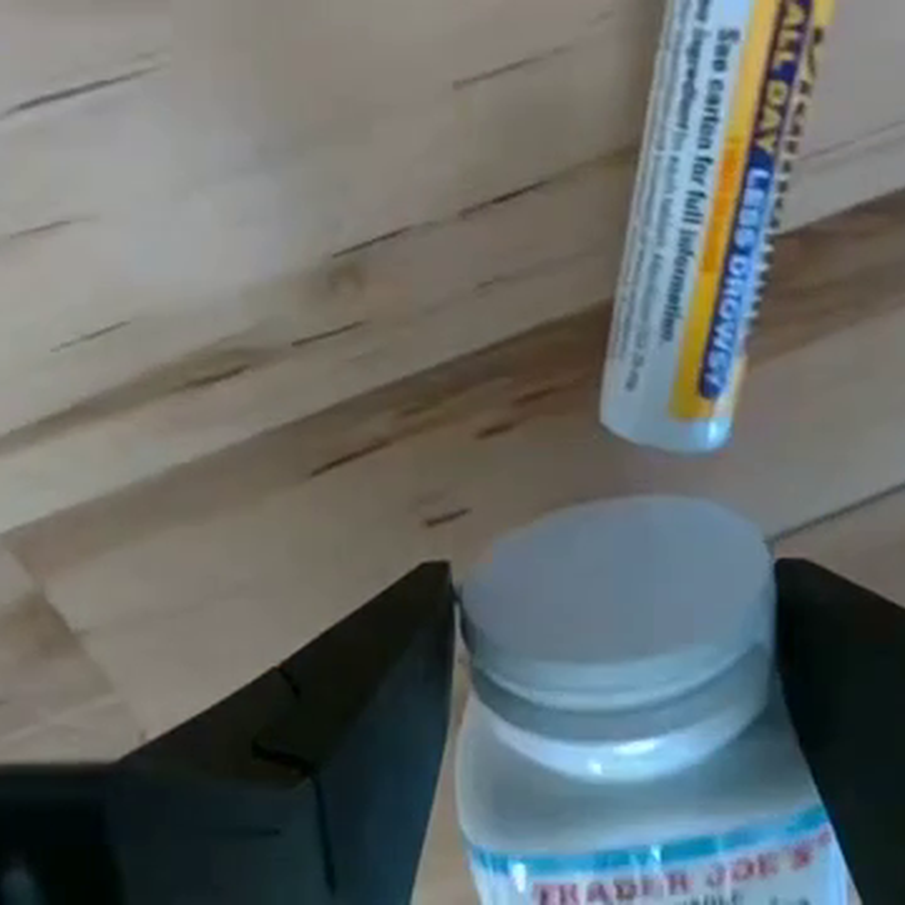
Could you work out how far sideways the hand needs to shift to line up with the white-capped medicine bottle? For the white-capped medicine bottle: 0.3 centimeters left.
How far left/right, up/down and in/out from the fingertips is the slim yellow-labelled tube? The slim yellow-labelled tube is 0.7 centimeters right, 4.7 centimeters up and 0.1 centimeters back.
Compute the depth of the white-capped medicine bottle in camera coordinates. The camera is 9.4 centimeters from the white-capped medicine bottle.
